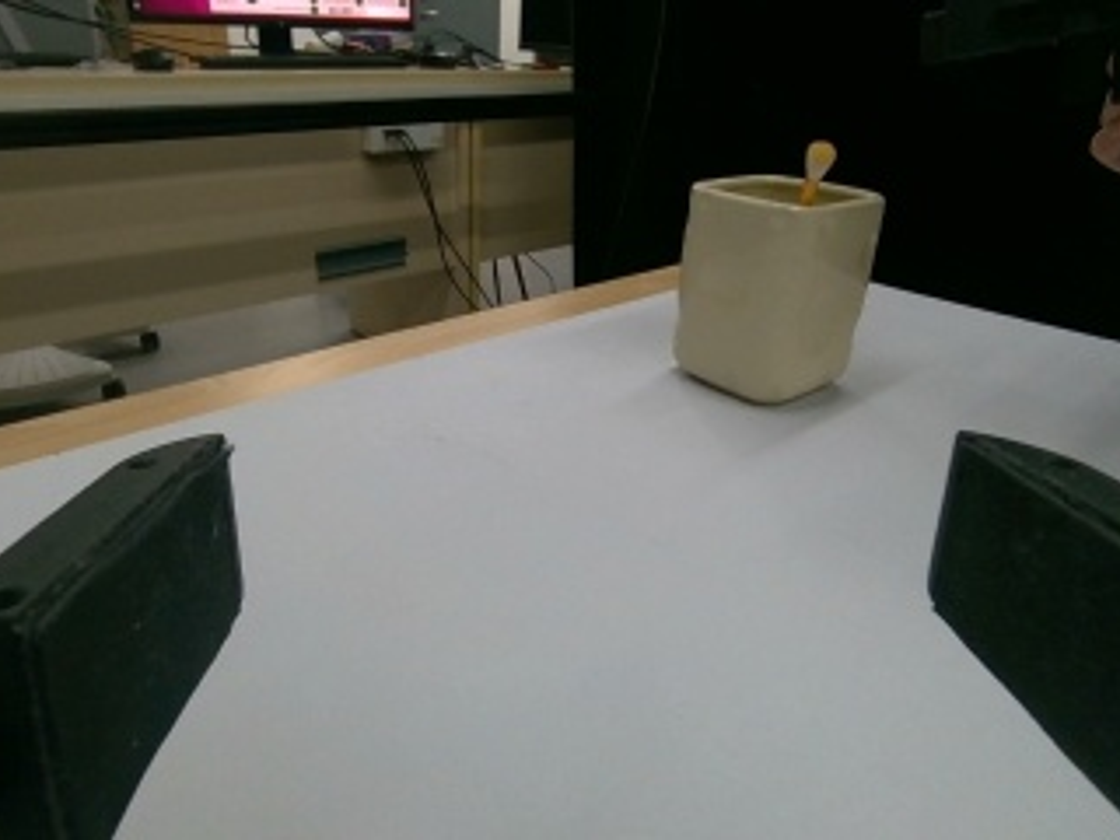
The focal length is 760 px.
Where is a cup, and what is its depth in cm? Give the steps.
Location: (778, 292)
Opposite edges: (682, 275), (861, 303)
Span in the image = sqrt((861 - 682)**2 + (303 - 275)**2) = 181 px
True span ~ 9.7 cm
Depth = focal length * true span / span in the image = 760 * 9.7 / 181 = 40.7 cm
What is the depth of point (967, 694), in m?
0.230
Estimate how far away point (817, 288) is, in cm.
37.8
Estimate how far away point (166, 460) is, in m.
0.088
